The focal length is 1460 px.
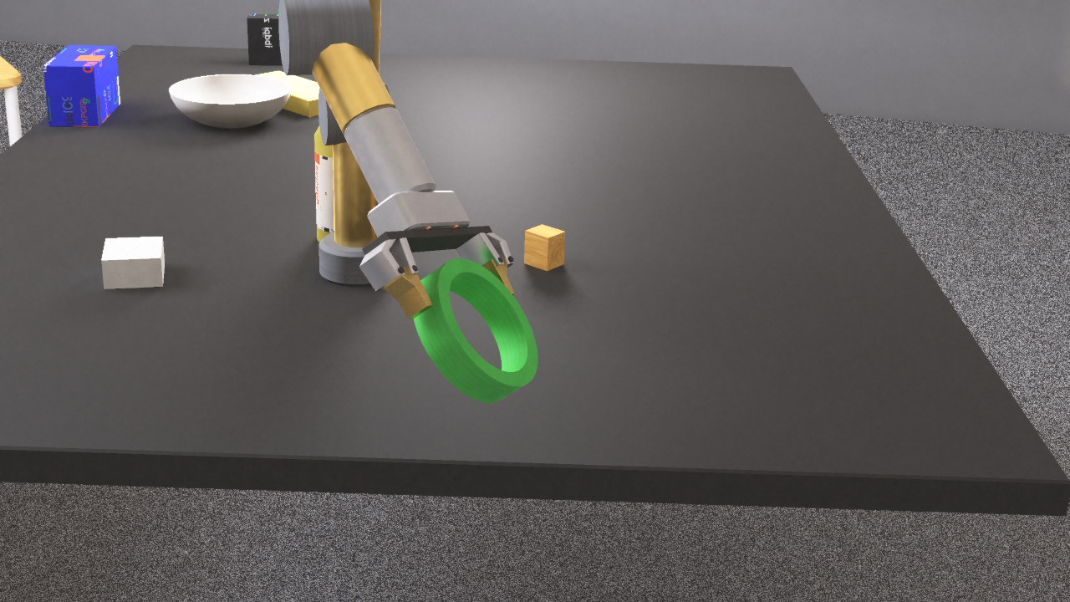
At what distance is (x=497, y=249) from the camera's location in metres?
1.043

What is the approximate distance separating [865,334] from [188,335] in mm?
591

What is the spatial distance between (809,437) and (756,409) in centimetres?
5.7

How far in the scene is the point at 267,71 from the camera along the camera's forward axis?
6.959 ft

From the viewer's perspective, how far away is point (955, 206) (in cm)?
408.0

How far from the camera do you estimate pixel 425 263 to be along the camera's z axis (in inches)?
55.96

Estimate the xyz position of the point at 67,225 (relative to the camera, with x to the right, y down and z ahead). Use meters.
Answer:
(-0.478, -0.077, 1.489)

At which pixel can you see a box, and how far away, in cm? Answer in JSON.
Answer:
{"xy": [82, 86], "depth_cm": 180.1}

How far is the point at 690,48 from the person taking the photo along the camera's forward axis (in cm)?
501.1

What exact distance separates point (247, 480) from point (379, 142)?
271mm

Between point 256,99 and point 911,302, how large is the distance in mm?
939

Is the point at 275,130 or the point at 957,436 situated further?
the point at 275,130

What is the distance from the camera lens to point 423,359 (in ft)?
3.991

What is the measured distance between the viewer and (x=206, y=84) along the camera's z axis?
1.908m

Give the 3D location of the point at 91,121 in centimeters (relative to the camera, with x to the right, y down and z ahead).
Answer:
(-55.3, -22.4, 181.8)

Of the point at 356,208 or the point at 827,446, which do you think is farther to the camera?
the point at 356,208

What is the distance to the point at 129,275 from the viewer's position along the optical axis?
133.3 centimetres

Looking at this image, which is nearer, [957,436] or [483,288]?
[483,288]
